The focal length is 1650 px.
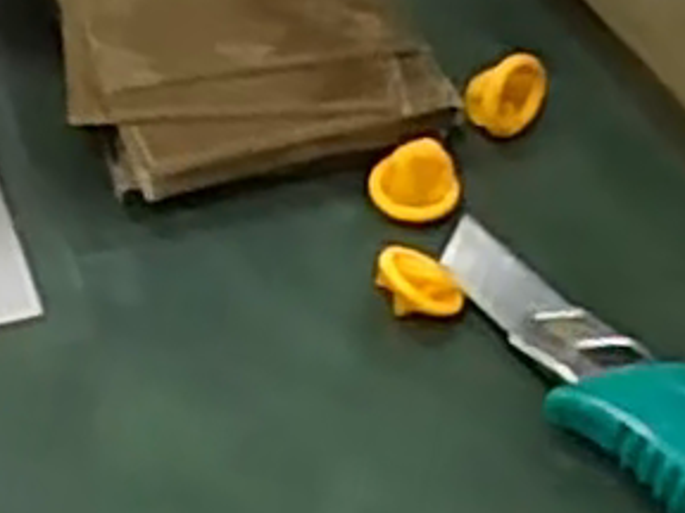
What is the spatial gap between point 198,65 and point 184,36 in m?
0.011

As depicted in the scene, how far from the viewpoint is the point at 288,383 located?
1.153ft

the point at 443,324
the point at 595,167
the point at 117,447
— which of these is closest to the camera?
the point at 117,447

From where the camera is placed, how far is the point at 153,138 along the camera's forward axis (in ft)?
1.241

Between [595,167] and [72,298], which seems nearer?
[72,298]

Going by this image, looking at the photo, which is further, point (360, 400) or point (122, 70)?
point (122, 70)

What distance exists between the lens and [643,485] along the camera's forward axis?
1.114ft

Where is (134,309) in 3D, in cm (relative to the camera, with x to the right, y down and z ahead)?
(-4.6, 1.2, 36.1)

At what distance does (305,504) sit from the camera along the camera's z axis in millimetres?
328

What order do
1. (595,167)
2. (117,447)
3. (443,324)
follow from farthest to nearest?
(595,167)
(443,324)
(117,447)

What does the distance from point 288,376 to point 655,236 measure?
0.100 m

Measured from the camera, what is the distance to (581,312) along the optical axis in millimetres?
369

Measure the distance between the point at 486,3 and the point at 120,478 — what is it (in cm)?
18.7

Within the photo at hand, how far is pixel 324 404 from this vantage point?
34.8 cm

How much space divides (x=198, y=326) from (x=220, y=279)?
0.016m

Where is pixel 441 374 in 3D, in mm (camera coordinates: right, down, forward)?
(21, 25, 357)

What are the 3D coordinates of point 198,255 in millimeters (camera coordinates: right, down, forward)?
(-33, 0, 376)

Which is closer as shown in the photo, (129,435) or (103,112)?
(129,435)

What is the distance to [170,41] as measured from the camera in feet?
1.309

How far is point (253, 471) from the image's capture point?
1.093 ft

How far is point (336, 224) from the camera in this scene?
1.268 ft

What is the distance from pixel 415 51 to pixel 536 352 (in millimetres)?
89

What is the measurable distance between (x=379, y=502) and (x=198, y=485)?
0.036 m
